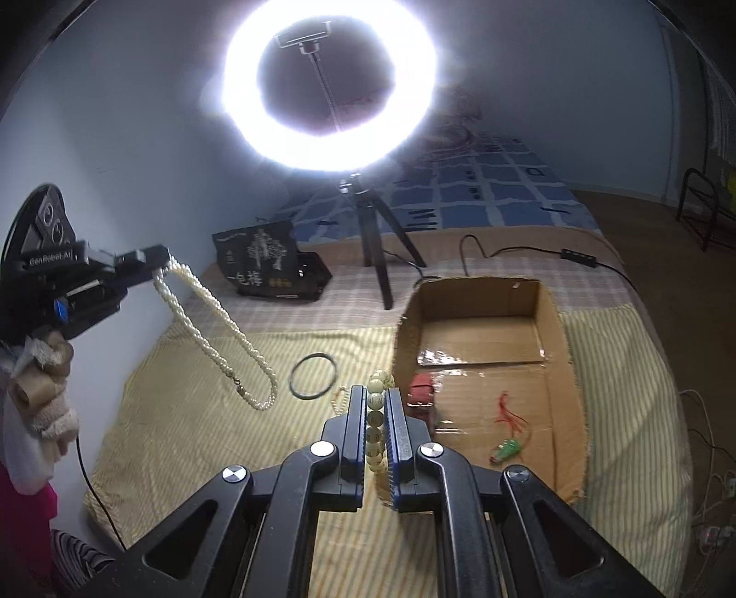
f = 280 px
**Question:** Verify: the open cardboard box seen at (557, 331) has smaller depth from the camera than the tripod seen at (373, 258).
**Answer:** yes

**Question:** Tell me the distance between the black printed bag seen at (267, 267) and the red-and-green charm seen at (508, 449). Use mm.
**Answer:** 460

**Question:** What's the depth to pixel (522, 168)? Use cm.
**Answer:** 79

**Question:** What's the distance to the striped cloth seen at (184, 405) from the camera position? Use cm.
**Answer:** 39

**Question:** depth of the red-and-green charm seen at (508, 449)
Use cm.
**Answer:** 23

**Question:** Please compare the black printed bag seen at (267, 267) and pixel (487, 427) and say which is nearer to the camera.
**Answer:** pixel (487, 427)

